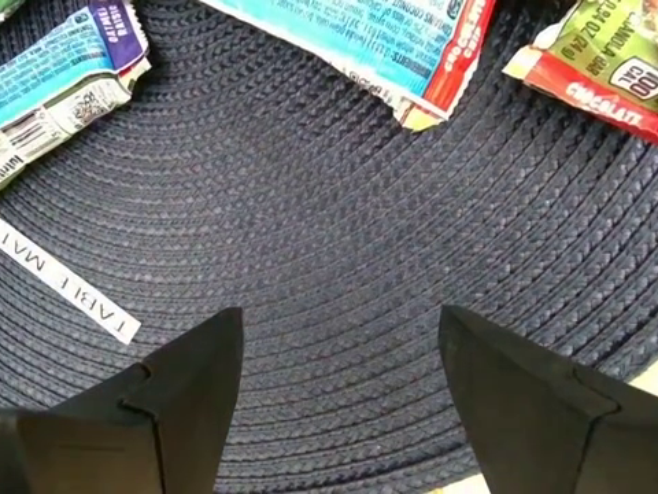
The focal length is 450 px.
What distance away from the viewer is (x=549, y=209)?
0.405 feet

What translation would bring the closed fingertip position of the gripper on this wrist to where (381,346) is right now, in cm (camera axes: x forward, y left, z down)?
(1.9, -1.1, 0.9)

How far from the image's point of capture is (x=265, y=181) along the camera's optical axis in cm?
14.0

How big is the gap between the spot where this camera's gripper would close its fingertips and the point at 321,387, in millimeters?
32

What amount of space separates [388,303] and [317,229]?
0.100ft

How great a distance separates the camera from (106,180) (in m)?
0.153

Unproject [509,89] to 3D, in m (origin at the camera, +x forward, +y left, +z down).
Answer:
(0.128, -0.051, -0.044)

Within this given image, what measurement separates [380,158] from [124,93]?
0.298 ft

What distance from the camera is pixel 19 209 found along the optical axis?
0.524 feet

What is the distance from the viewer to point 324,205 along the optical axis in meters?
0.136

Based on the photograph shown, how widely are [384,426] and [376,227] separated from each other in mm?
57

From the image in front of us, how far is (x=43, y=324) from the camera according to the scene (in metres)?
0.153

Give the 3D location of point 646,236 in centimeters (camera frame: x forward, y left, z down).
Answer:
(11.8, -8.1, -0.3)

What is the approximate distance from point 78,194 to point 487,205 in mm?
137

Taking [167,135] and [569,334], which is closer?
[569,334]

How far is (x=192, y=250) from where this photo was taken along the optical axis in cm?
14.4

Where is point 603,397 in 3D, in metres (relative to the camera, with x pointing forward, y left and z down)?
(0.064, -0.038, 0.021)

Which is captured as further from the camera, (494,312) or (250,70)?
(250,70)

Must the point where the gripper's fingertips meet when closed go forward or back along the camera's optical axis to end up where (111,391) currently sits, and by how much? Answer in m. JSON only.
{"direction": "back", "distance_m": 0.047}

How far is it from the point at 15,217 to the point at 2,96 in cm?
4.3

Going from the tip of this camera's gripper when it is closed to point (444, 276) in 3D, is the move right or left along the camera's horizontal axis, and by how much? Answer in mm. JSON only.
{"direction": "right", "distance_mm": 29}

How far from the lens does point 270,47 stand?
0.144 meters

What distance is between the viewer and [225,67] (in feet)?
0.484

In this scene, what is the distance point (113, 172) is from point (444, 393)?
13.0cm

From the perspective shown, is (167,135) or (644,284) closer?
(644,284)
